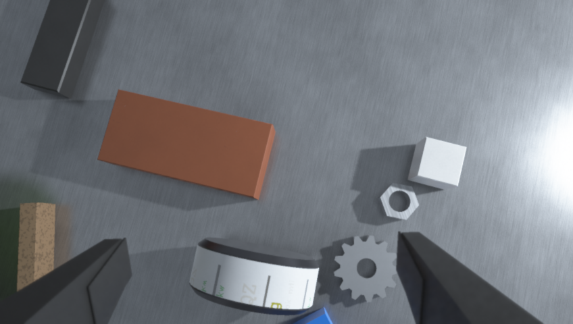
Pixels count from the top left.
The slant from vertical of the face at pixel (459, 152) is 90 degrees.
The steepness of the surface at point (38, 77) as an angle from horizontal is 0 degrees.
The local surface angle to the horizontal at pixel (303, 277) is 52 degrees.
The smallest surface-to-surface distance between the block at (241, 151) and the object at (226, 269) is 3.4cm.
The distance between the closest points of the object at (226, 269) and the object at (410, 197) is 6.7cm.
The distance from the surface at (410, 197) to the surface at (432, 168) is 2.9cm.
